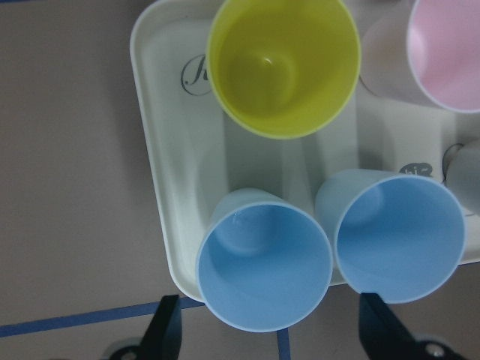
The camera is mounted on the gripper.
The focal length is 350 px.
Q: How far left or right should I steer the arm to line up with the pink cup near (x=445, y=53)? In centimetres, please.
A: That's 12.9 centimetres right.
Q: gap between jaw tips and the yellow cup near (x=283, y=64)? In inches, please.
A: It measures 6.5 inches.
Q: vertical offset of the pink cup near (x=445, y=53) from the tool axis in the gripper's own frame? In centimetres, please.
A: Go 13.7 centimetres up.
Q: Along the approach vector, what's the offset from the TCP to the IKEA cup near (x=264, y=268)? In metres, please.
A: That'd be 0.090 metres.
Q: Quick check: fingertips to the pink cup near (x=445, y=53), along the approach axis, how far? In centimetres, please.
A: The pink cup near (x=445, y=53): 9.4 centimetres.
